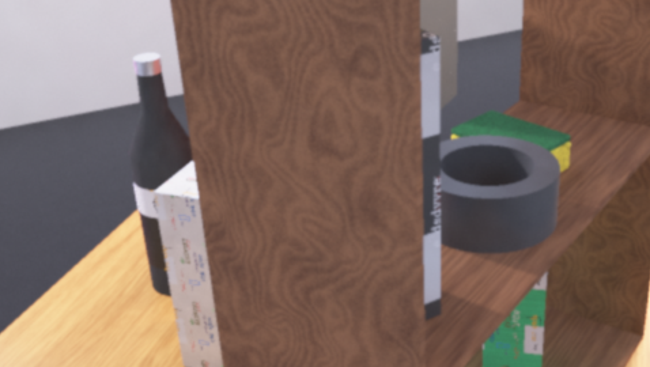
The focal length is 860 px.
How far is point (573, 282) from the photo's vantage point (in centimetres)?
97.2

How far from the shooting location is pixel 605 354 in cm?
92.2

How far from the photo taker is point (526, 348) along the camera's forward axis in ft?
2.727

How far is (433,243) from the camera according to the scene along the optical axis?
554 mm

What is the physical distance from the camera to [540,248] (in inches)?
25.59

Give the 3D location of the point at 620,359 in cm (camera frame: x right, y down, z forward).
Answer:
(32.2, 19.2, 91.2)

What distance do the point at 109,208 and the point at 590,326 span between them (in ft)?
6.399

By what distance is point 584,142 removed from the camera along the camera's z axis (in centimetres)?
81.5

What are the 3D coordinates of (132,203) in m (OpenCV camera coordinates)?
(-0.585, 0.060, 2.687)

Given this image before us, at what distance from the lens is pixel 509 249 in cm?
64.6

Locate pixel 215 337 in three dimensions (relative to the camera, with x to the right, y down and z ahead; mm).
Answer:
(-115, 164, 926)

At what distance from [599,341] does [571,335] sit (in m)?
0.031

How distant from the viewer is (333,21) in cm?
42.7

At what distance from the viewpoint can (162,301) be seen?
3.573 feet
